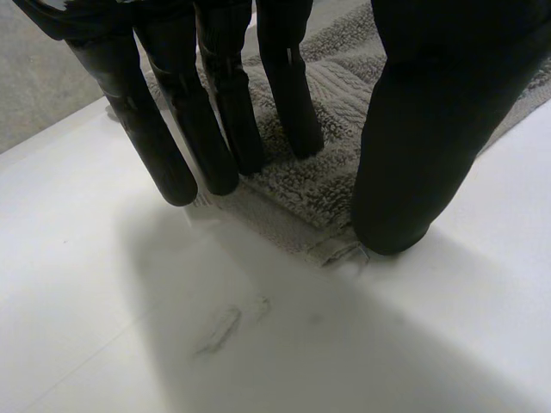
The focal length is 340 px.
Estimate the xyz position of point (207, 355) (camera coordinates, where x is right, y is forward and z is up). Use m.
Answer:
(-0.020, 0.097, -0.042)

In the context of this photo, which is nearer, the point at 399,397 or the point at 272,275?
the point at 399,397

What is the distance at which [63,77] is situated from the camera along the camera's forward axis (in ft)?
1.707

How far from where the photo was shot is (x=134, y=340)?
4.36 inches

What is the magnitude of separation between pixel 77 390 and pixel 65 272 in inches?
2.85

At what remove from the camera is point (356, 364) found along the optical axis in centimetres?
8.1

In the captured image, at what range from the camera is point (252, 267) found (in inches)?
4.62

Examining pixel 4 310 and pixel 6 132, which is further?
pixel 6 132

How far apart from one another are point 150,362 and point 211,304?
0.025 meters

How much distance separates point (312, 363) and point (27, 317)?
0.422ft

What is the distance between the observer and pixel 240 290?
0.111 m

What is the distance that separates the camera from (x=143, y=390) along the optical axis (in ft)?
0.312

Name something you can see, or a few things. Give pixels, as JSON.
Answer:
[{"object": "towel", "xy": [318, 181]}]

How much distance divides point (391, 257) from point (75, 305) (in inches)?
4.88

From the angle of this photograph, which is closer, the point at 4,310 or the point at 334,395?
the point at 334,395

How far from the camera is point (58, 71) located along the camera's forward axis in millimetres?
516

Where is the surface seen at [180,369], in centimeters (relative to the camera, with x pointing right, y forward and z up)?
(-2.8, 9.7, -4.6)

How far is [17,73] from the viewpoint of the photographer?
489 millimetres
